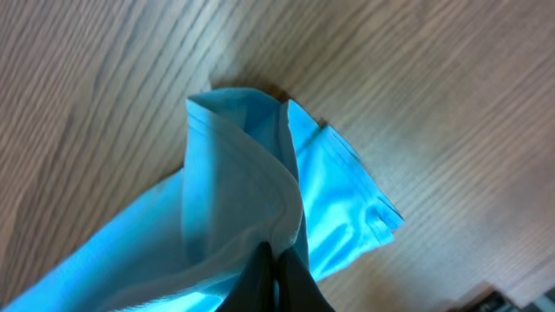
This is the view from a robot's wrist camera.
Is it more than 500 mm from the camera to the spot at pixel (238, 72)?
No.

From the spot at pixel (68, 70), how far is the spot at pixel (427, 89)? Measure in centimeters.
29.5 cm.

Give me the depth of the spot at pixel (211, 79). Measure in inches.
9.0 in.

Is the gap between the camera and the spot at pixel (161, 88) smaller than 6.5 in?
No.

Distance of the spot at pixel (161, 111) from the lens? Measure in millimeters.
236 mm.

